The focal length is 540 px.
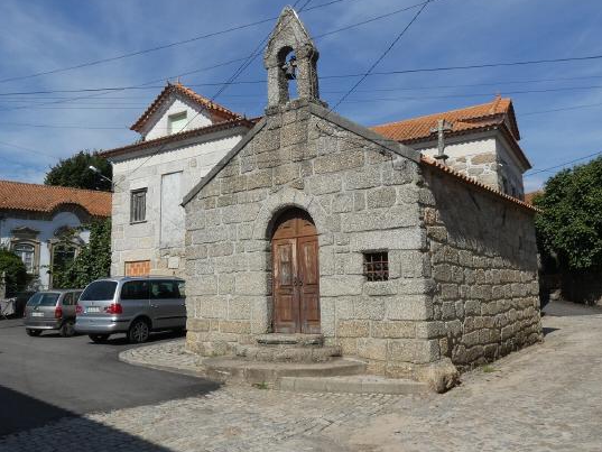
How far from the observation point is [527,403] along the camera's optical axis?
6.19 metres

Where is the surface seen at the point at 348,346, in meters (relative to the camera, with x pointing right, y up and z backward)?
(0.70, -1.76, -7.91)

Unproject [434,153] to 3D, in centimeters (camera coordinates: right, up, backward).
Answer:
(455, 249, -1817)

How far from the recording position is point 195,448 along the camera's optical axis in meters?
4.96

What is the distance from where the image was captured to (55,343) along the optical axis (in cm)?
1327

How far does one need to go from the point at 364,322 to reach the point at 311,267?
137 centimetres

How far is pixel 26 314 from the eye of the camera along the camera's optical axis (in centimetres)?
1591

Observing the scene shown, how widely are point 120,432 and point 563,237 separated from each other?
67.7 feet

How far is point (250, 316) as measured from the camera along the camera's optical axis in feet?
29.8

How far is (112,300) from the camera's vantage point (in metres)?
12.6

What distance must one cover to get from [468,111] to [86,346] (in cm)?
1556

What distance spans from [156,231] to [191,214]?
1055cm

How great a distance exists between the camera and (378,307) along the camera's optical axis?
7.64m

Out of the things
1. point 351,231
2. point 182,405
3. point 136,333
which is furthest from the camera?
point 136,333

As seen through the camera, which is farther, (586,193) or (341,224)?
(586,193)

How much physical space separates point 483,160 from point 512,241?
6943 mm

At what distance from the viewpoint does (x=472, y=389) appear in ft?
23.2

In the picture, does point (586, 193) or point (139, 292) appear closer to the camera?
point (139, 292)

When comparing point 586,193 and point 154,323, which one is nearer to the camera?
point 154,323

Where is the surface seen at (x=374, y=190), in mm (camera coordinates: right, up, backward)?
(1082, 523, -7803)

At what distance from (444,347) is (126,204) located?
1670 cm

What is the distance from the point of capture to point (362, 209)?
7.91 metres

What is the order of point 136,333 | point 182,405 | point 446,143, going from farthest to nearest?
point 446,143 > point 136,333 > point 182,405
